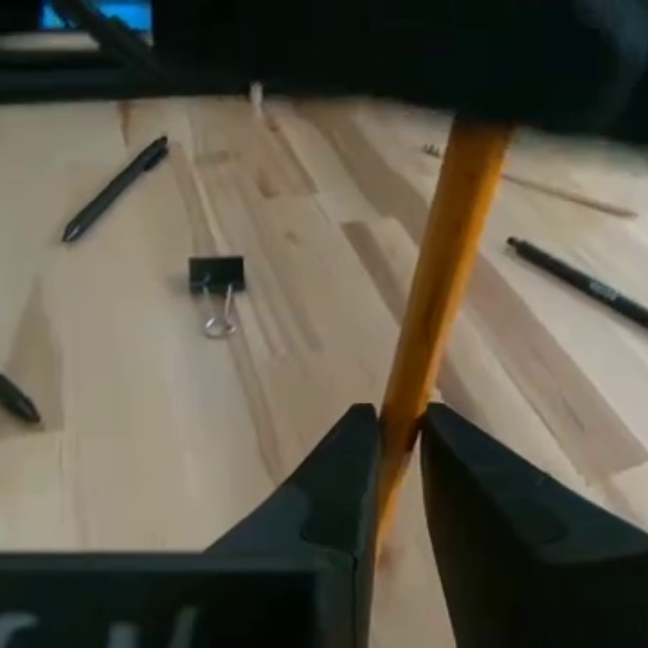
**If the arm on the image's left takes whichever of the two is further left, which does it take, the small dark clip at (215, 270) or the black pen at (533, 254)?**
The small dark clip.

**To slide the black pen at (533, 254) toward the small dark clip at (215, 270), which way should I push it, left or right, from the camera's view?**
Left.

